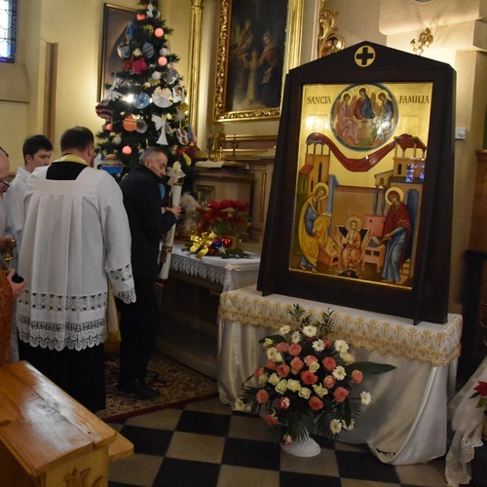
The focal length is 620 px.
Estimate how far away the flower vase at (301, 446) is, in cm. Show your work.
Edge pixels: (284, 452), (318, 444)
Real span ≈ 20.3 cm
Span in the image = √((318 - 284)² + (452 - 444)²) = 35 px
Depth = focal length · real span / span in the image = 620 · 20.3 / 35 = 359.6 cm
